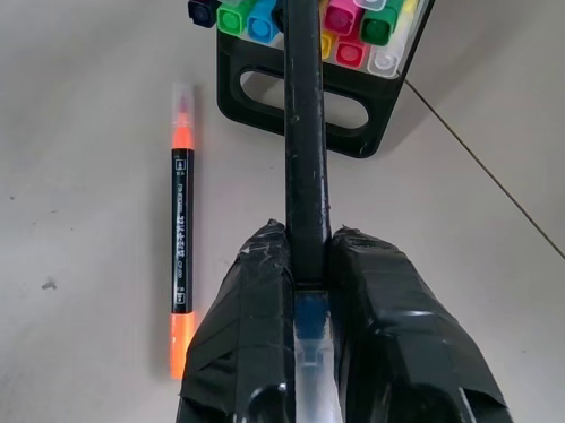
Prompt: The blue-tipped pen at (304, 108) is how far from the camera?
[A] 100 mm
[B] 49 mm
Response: [A]

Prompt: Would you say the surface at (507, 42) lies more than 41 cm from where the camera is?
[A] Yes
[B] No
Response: [B]

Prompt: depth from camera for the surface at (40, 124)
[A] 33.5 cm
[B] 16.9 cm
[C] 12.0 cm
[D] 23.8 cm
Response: [D]

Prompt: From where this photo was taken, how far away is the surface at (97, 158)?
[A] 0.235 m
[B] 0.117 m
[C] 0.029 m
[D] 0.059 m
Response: [A]

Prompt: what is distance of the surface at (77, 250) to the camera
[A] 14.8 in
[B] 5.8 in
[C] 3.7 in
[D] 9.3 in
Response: [D]

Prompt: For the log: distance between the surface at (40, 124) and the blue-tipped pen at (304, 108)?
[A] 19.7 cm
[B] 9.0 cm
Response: [A]

